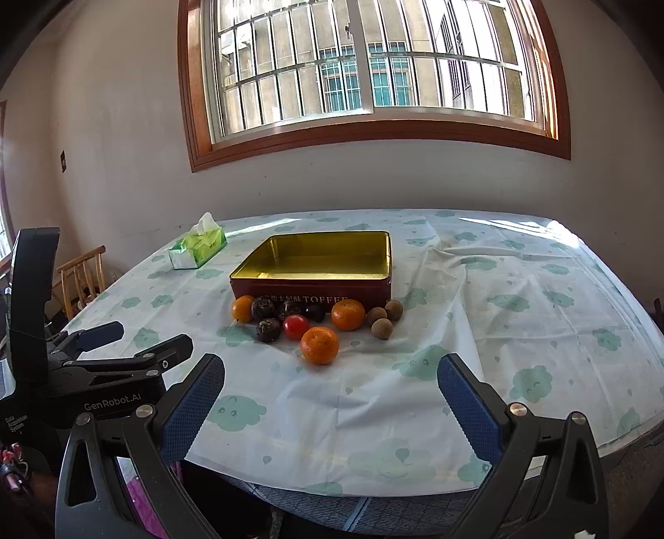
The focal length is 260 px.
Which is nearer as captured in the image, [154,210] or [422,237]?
[422,237]

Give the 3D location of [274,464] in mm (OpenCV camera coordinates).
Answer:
(-47, 151, 170)

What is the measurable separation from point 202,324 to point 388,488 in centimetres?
33.0

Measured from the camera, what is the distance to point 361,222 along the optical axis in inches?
26.22

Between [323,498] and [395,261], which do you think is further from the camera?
[395,261]

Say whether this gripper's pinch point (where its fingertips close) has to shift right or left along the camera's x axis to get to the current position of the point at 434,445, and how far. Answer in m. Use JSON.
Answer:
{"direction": "right", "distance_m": 0.085}

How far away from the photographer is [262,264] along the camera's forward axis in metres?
0.47

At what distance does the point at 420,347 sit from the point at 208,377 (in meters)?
0.24

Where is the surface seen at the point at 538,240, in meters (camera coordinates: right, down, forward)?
(0.516, -0.104, 0.475)

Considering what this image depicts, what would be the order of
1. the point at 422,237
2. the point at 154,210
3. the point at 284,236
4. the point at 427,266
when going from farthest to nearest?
the point at 154,210 > the point at 422,237 > the point at 284,236 > the point at 427,266

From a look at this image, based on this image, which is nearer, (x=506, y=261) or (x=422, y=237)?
(x=506, y=261)

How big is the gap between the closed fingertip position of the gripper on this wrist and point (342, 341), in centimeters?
16.8

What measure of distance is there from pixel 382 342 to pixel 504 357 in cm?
14.7

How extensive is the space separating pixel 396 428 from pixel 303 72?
4.032ft

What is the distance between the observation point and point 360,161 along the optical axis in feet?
2.58

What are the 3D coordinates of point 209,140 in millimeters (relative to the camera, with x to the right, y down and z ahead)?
(-551, -643, 934)

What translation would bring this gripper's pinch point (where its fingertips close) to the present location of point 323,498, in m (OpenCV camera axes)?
(-0.007, 0.128, 0.014)

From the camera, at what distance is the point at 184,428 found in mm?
65

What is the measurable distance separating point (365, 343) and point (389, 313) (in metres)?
0.05

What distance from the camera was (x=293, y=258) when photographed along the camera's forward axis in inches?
20.18

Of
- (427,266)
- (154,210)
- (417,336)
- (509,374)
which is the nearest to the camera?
(509,374)

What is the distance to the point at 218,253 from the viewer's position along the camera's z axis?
600 mm

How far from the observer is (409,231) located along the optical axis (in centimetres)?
58.1

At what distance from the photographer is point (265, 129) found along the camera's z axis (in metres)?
0.89

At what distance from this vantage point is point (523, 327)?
0.26m

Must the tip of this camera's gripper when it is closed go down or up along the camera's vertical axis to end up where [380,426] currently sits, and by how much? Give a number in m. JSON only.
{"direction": "down", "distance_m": 0.089}

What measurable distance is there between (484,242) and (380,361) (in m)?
0.40
